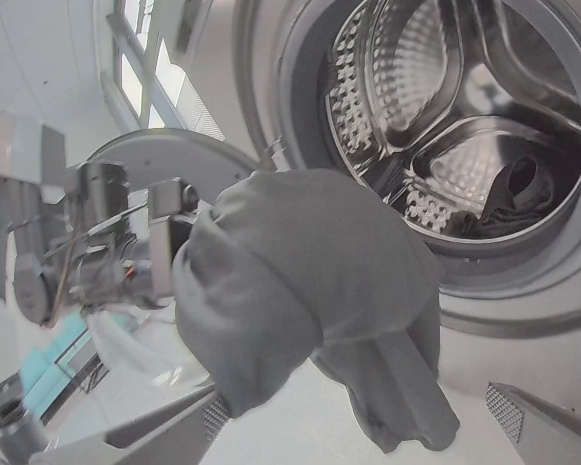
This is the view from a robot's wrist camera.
**Is the gap between the camera and the surface at column 383, row 103 smaller than 10 inches?**
No.

**What's the depth of the surface at column 544, row 286 in this frame?**
~6.6 inches.

**How far away does the surface at column 245, row 261 sit from the point where this was shot?**
~4.8 inches.

**farther from camera: the surface at column 228, row 226 than the surface at column 290, row 24?**
No.

**From the camera, how far is the surface at column 331, row 39?**
~9.5 inches.

**Estimate the true distance between the surface at column 290, row 24 and the surface at column 544, row 286.**
~13.2 inches.

**the surface at column 319, row 13 further than 3.3 inches from cam**
Yes.

